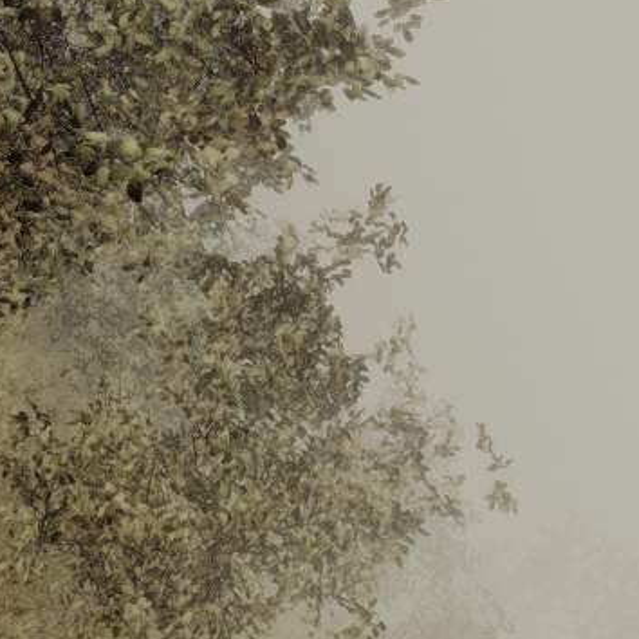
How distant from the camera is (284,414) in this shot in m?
7.83

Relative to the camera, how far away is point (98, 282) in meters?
10.5

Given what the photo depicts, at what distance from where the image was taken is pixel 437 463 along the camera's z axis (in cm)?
2630

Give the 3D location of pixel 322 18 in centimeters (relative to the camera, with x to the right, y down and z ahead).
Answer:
(2, -224, 404)

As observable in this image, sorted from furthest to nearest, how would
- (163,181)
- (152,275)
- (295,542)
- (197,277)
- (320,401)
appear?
1. (152,275)
2. (320,401)
3. (295,542)
4. (197,277)
5. (163,181)

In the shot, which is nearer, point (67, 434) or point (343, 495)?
point (343, 495)

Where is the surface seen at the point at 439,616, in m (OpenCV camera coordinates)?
(3.28, 8.66, 20.22)

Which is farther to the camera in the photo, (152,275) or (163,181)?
(152,275)

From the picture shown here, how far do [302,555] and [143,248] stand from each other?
399 cm

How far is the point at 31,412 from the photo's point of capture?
9.78m

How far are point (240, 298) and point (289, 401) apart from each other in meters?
1.77

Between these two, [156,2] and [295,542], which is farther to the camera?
[295,542]

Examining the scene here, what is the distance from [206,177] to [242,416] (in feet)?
7.72

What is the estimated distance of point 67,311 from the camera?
10940 mm

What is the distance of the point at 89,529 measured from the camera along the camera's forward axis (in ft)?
18.1

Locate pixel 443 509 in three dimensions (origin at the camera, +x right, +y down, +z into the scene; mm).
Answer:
(1232, 1965, 7054)

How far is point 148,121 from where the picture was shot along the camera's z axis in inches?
193

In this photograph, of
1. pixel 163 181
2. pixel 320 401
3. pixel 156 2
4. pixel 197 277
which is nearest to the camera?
pixel 156 2

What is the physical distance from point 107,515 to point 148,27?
162 inches

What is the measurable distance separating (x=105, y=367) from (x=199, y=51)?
8.14 metres

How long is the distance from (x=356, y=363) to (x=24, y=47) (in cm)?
460

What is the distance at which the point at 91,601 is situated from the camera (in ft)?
20.3

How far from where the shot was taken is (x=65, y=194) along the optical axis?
5.21m
